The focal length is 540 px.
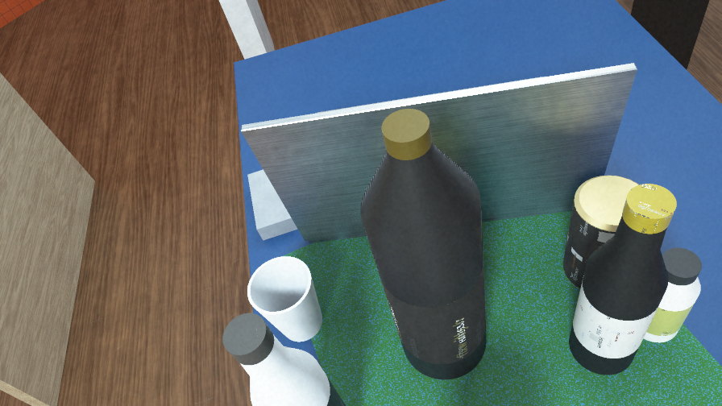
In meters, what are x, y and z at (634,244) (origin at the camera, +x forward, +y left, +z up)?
(0.379, -0.192, -0.029)

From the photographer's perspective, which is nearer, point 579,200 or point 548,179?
point 579,200

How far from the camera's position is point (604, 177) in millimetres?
513

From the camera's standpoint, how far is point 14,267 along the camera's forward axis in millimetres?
1504

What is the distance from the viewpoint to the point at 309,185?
58.1 centimetres

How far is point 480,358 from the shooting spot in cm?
54.7

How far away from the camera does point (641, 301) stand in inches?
16.15

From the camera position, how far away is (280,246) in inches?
27.36

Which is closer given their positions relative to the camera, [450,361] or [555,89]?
[555,89]

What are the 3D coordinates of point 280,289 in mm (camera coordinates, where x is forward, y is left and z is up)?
(602, 90, -96)

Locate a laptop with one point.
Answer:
(476, 128)

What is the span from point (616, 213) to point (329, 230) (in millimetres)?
320

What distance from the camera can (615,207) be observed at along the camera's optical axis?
49.1 cm

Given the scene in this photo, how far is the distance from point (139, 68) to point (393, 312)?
2434 millimetres

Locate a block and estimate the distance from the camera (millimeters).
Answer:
[268,208], 706 millimeters

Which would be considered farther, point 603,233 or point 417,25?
point 417,25

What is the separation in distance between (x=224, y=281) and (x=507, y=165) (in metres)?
1.29

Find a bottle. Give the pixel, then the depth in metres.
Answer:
[428, 248], 0.367 metres

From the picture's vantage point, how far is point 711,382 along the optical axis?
1.631 ft

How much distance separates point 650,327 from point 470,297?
0.666ft
